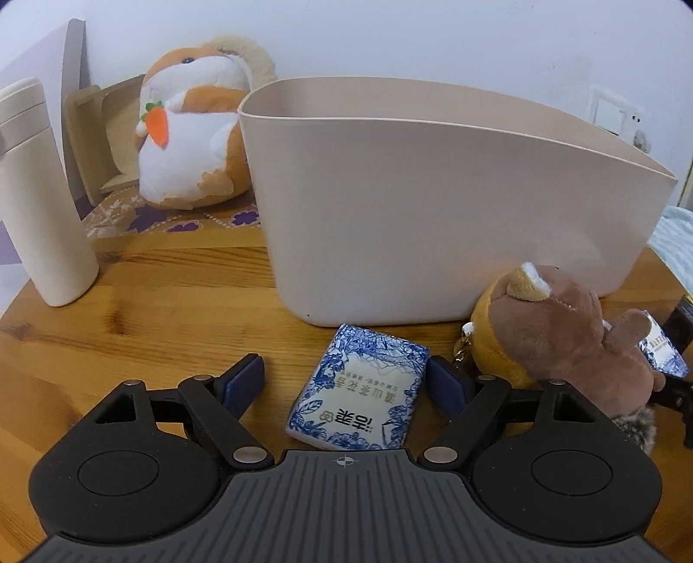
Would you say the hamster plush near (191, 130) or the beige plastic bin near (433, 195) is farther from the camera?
the hamster plush
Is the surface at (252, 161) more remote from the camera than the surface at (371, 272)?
no
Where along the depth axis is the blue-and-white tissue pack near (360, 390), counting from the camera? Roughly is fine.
around 13 centimetres
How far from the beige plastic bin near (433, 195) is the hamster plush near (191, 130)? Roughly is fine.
around 22 centimetres
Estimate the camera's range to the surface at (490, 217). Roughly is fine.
around 12 centimetres
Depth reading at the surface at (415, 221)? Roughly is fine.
around 13 centimetres
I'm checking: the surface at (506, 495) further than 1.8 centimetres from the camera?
yes
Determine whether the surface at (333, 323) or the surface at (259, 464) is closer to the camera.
the surface at (259, 464)
